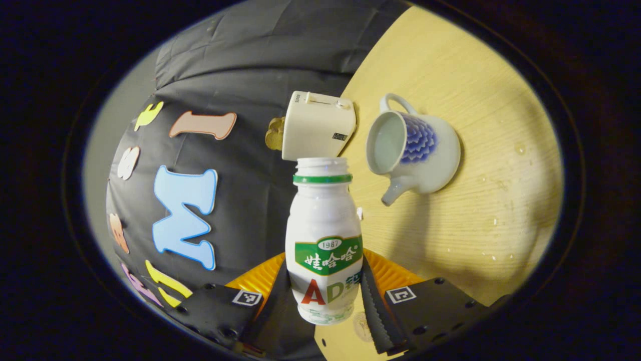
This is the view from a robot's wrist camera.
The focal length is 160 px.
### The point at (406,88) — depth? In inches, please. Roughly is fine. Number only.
7

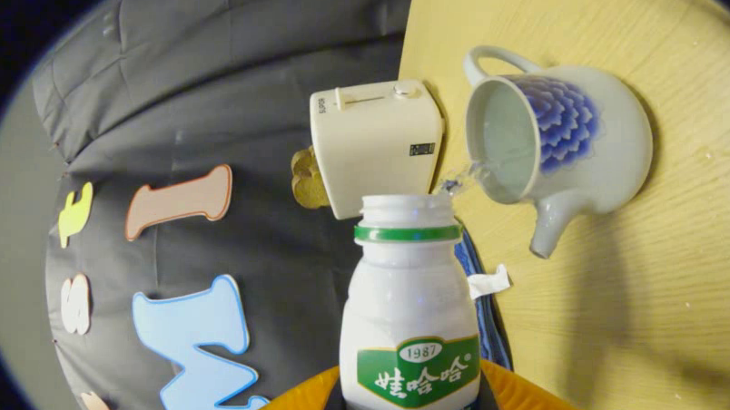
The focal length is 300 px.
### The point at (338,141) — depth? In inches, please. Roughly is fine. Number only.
13

